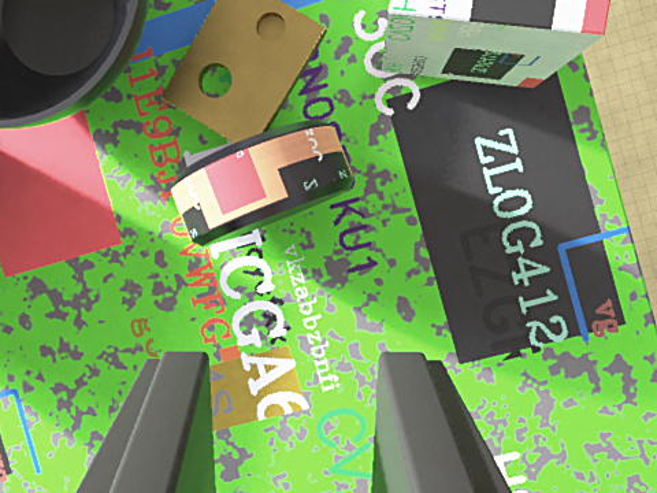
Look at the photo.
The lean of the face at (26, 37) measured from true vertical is 90 deg.
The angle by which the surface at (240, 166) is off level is 0 deg.
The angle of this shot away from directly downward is 4 deg.
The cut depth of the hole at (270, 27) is 0.7cm.
